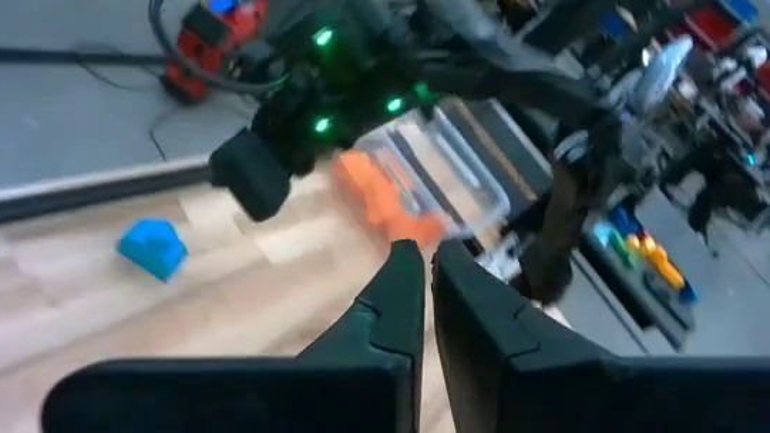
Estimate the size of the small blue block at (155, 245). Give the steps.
True size ~ 6.0 cm
Opposite edges: (131, 229), (181, 262)
Size in the image = sqrt((181 - 131)**2 + (262 - 229)**2) = 60 px
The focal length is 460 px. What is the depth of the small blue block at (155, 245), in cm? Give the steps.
Distance from the camera = focal length * true size / size in the image = 460 * 6.0 / 60 = 46.0 cm
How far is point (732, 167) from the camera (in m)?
3.734
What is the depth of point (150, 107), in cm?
170.4
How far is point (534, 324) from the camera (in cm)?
6.7
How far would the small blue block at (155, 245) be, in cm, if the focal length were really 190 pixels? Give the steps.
Distance from the camera = focal length * true size / size in the image = 190 * 6.0 / 60 = 19.0 cm
